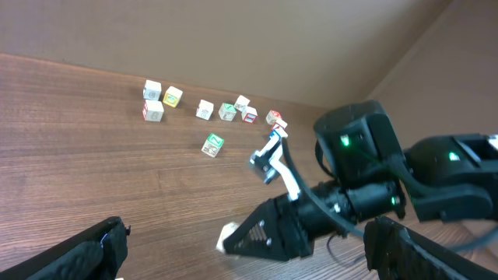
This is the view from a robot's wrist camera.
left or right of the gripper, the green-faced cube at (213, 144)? left
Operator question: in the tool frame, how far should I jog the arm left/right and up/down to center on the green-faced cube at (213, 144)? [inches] 2.7 in to the left, 5.8 in down
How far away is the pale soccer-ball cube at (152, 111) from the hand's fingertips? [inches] about 17.0 in
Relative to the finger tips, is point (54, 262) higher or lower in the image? lower
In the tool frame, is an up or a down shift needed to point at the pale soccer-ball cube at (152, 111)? down
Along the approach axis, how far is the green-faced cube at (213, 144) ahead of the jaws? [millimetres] about 361 mm
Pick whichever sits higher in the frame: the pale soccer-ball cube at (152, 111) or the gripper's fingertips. the pale soccer-ball cube at (152, 111)
